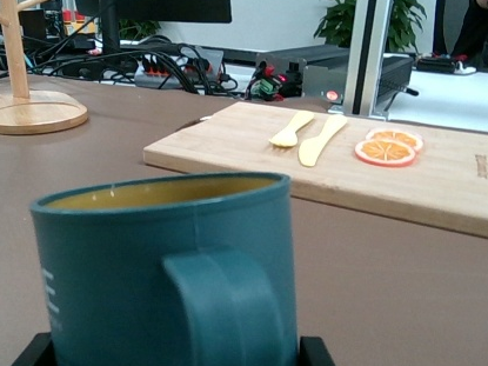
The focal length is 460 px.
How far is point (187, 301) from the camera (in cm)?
9.2
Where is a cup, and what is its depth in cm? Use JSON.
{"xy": [169, 271], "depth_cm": 9.6}
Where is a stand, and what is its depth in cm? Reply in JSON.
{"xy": [22, 112], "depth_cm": 60.8}
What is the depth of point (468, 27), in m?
1.857
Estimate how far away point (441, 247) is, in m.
0.322
